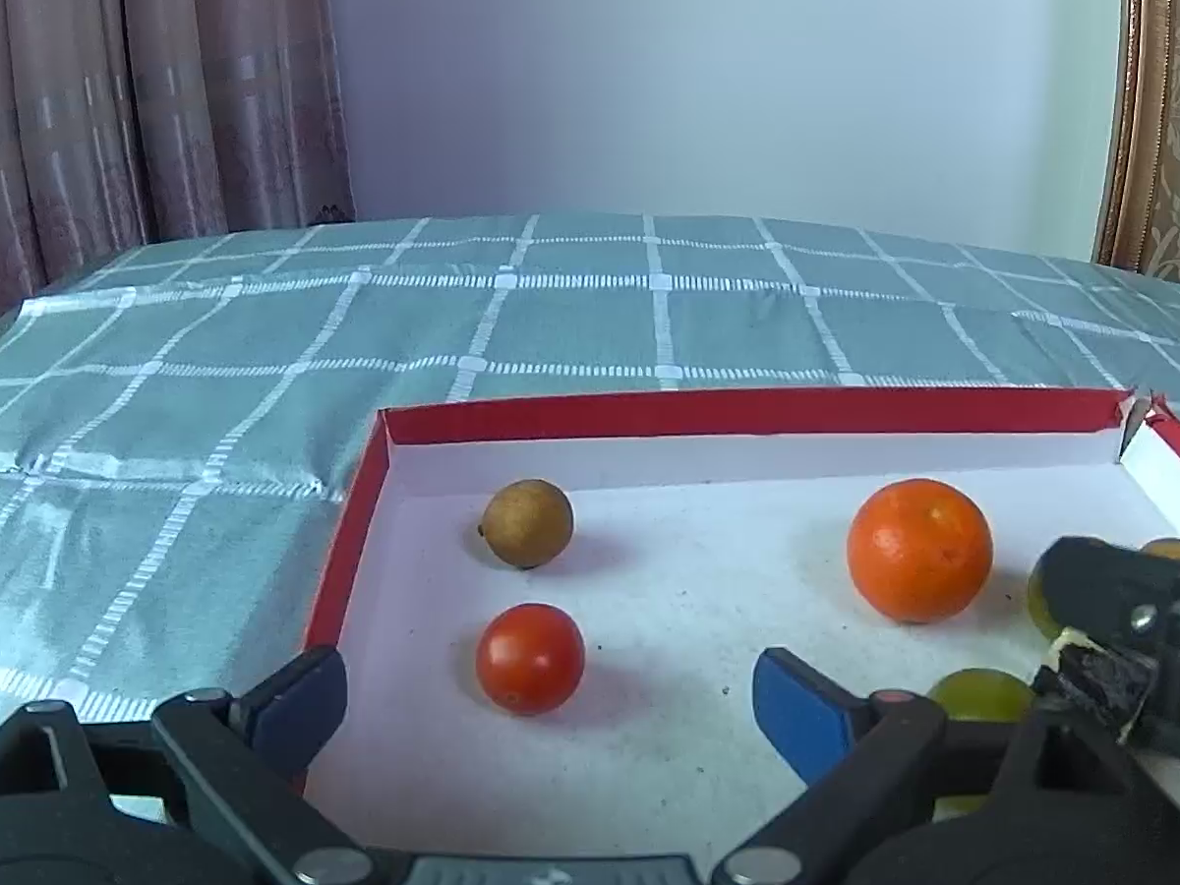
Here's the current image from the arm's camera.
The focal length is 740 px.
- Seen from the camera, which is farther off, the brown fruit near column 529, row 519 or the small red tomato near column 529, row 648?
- I think the brown fruit.
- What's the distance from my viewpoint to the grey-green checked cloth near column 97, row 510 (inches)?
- Somewhere near 9.8 in.
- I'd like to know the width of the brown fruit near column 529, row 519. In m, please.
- I'd say 0.026 m.
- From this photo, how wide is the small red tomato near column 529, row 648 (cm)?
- I'd put it at 2.6 cm.
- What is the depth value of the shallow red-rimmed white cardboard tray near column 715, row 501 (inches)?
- About 9.6 in from the camera.
